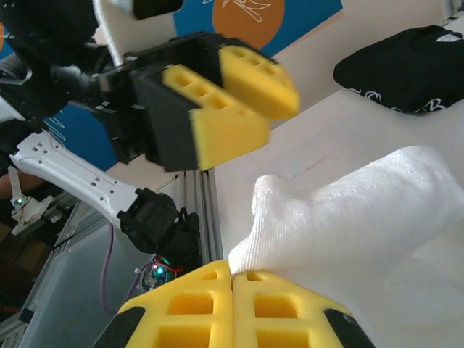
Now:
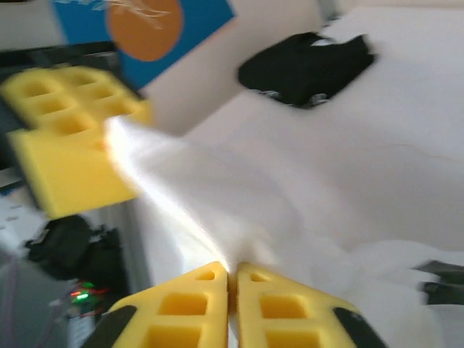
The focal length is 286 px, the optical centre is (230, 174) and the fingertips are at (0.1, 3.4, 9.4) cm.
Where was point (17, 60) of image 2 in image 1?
[158, 57]
